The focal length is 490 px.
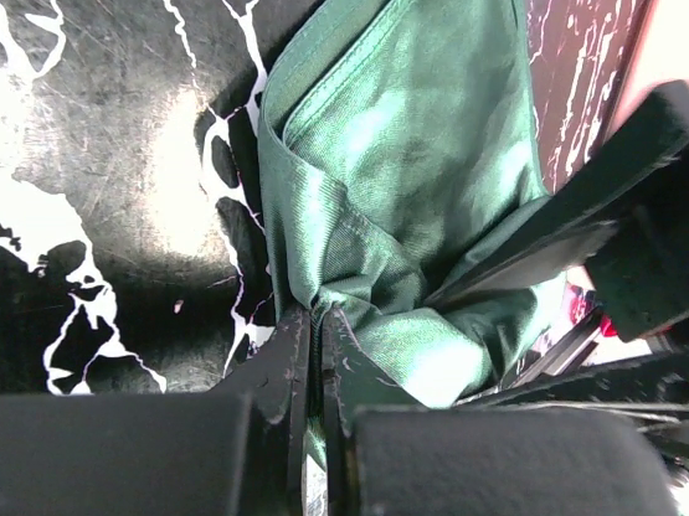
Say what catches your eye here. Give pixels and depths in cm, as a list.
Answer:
- napkin (423, 153): 19.1 cm

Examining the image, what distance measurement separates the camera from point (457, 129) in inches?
7.99

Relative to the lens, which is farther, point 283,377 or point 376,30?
point 376,30

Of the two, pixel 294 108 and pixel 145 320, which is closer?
pixel 145 320

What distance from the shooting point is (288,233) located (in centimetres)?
13.8

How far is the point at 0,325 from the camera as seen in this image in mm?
90

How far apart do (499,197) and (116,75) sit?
7.41 inches

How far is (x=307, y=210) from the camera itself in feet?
0.45

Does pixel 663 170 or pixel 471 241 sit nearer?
pixel 663 170

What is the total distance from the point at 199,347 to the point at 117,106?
6.6 cm

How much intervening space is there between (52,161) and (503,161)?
19.6cm

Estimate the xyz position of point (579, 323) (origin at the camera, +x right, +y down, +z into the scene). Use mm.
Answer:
(259, 72, 543)

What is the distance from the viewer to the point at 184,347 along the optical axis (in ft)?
0.41

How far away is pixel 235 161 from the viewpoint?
12.2 cm

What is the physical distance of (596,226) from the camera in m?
0.18

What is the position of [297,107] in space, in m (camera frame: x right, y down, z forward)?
(-0.013, -0.042, 0.135)

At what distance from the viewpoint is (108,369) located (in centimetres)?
11.0

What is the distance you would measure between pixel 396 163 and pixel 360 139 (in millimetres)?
24
